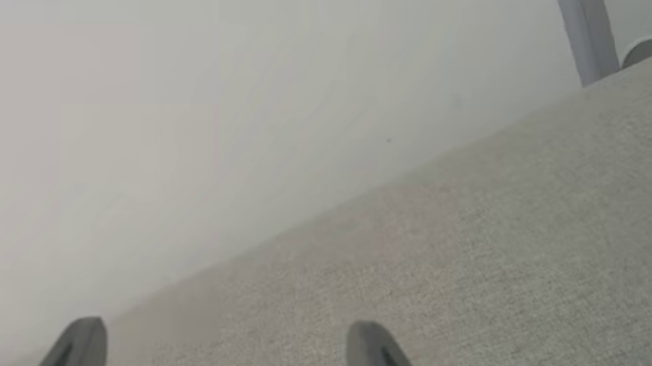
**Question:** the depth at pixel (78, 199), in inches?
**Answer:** 21.7

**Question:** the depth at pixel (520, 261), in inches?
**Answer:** 11.6

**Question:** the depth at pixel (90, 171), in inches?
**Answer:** 21.3

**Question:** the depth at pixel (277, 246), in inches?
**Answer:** 16.4

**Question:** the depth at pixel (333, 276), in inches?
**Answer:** 13.7

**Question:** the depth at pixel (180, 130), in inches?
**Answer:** 21.2

